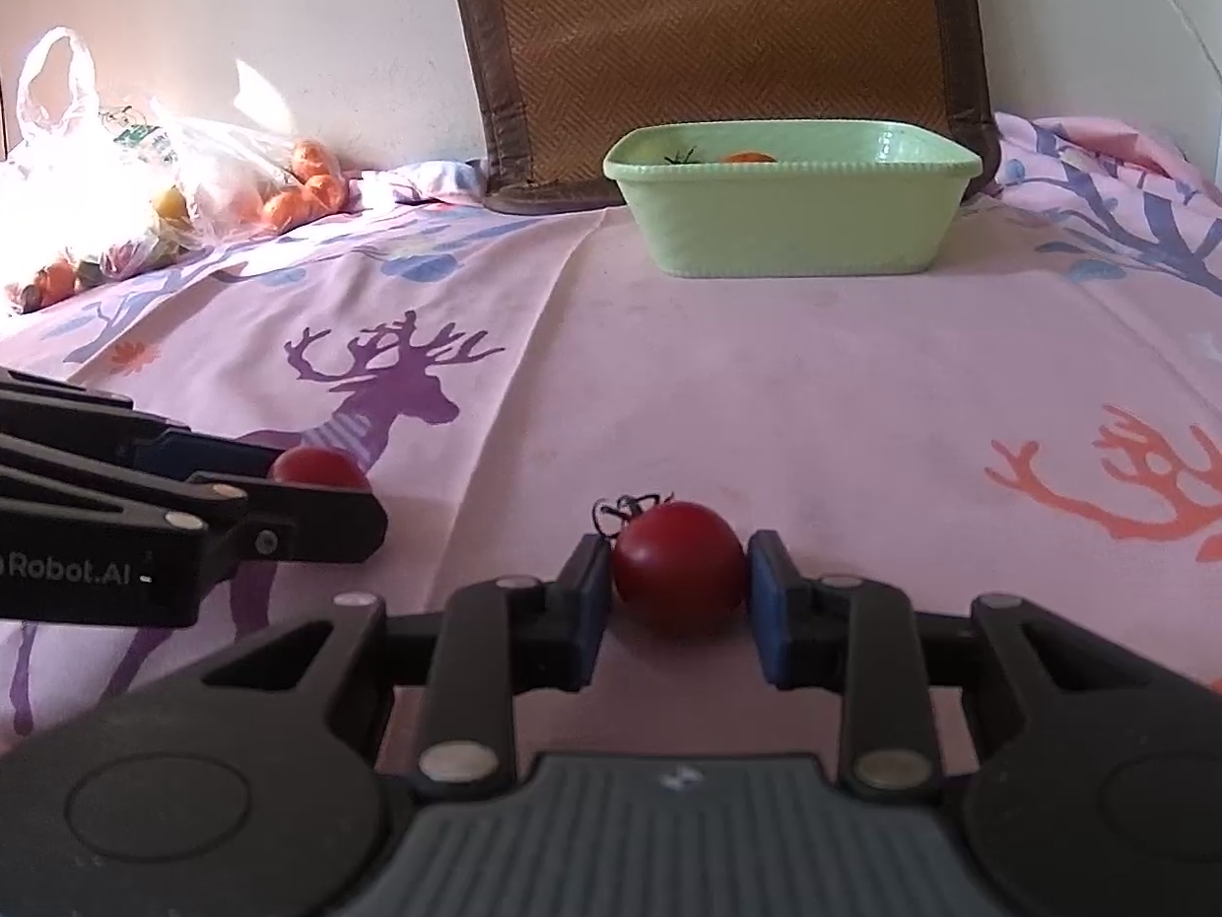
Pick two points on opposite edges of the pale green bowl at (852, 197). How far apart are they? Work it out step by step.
Real size: about 14.2 cm
Edges: (626, 198), (961, 198)
Size in pixels = 961 - 626 = 335 px
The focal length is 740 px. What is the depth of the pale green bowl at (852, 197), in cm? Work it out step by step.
Depth = focal length * real size / size in pixels = 740 * 14.2 / 335 = 31.4 cm
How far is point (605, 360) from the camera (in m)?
0.253
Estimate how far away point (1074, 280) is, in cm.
29.5
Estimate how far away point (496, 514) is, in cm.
18.1
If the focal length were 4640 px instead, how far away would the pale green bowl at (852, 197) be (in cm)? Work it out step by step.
Depth = focal length * real size / size in pixels = 4640 * 14.2 / 335 = 196.7 cm
